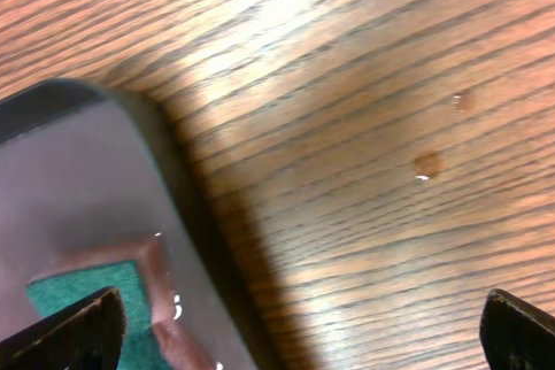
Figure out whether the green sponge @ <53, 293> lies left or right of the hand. left
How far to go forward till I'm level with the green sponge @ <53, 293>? 51 mm
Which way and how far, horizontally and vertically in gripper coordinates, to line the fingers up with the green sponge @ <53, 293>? left: 107 mm, down: 43 mm
